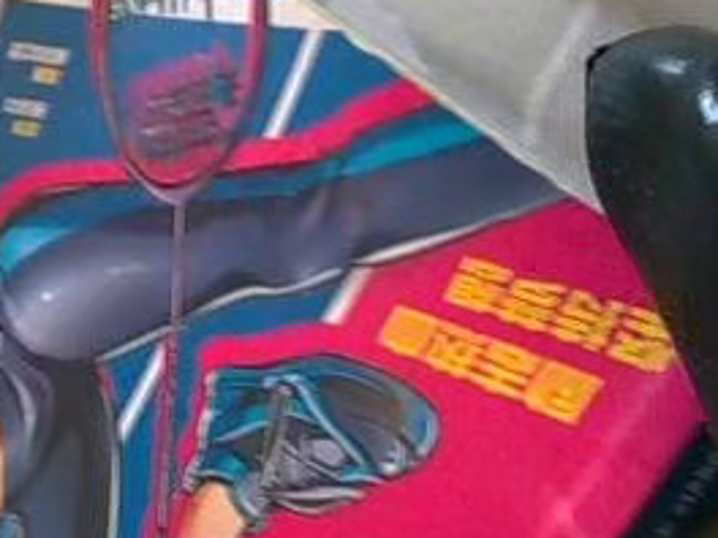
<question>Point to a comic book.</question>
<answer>x=265, y=449</answer>
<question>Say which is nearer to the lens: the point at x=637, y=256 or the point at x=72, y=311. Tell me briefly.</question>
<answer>Going with the point at x=637, y=256.</answer>
